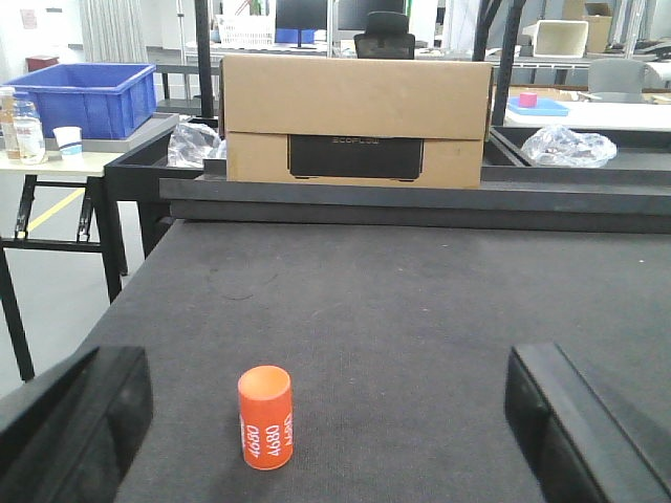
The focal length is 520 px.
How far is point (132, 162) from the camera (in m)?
1.413
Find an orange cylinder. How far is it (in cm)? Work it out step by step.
Location: (264, 387)
Edges: (263, 366), (270, 468)
Apparent size = √((270 - 263)² + (468 - 366)²) = 102 px
Actual size ≈ 8.8 cm
Distance = focal length · actual size / apparent size = 520 · 8.8 / 102 = 44.9 cm
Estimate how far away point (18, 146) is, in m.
1.385
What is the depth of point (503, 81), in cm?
188.0
